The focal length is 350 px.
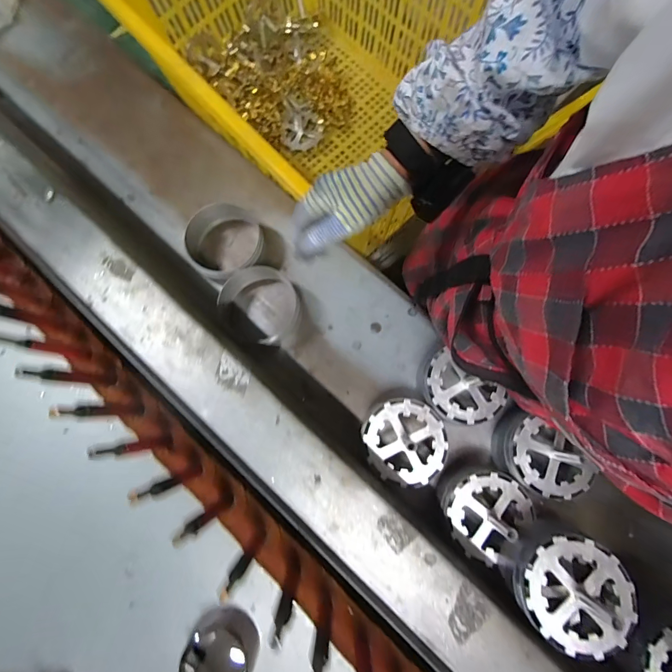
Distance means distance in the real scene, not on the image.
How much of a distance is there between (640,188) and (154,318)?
499 mm

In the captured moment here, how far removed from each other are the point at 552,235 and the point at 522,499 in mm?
461

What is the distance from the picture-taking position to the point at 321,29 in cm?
107.8

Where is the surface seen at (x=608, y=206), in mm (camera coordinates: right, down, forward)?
(137, -65, 179)

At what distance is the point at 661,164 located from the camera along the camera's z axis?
15.5 cm

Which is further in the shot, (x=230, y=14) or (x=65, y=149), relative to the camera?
(x=230, y=14)

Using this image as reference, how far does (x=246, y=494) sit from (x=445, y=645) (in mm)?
285

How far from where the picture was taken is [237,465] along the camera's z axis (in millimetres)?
437

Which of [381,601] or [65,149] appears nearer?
[381,601]

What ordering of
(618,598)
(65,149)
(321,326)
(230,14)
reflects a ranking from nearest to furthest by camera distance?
(618,598)
(321,326)
(65,149)
(230,14)

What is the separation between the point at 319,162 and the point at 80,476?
910 millimetres

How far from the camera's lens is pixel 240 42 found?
1002mm

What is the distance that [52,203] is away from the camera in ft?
1.696

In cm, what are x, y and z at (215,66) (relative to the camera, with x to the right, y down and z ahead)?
(-33.2, -73.8, 97.4)

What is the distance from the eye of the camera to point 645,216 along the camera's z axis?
0.166m

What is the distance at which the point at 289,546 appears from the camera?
409 mm

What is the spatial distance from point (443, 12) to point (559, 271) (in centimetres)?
91.6

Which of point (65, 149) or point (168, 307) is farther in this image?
point (65, 149)

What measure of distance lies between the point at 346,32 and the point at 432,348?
3.315ft

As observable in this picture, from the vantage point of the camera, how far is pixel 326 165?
3.285 ft

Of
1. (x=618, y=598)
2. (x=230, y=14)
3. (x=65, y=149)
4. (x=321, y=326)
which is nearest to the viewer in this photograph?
(x=618, y=598)

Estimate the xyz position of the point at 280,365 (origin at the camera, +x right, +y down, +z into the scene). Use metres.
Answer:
(-0.100, 0.054, 0.647)

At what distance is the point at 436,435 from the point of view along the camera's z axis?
21.51 inches
